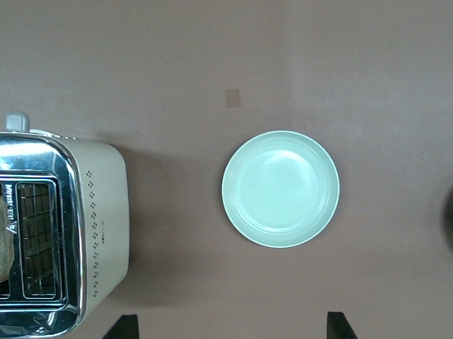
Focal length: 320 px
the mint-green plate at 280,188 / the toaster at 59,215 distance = 13.0 inches
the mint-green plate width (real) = 7.8 inches
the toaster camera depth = 14.4 inches
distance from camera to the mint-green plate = 21.8 inches
